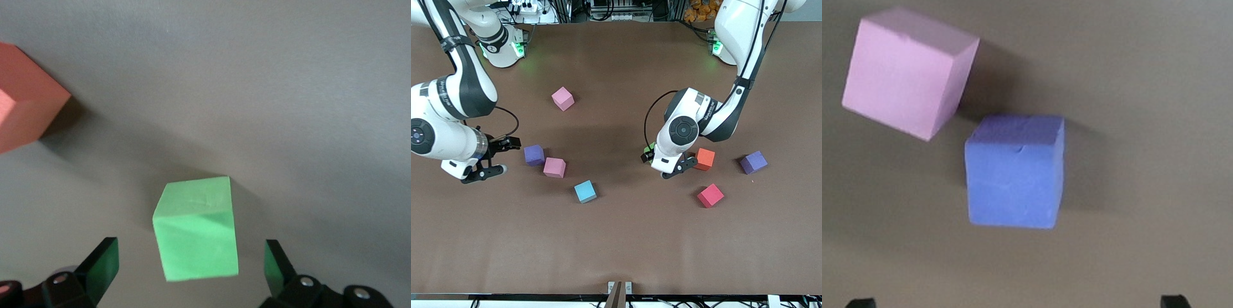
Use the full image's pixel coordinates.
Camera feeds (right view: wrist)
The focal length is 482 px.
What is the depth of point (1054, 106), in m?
0.35
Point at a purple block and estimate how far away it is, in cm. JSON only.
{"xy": [1014, 170], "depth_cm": 30.5}
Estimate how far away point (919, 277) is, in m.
0.43
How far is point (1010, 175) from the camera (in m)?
0.31
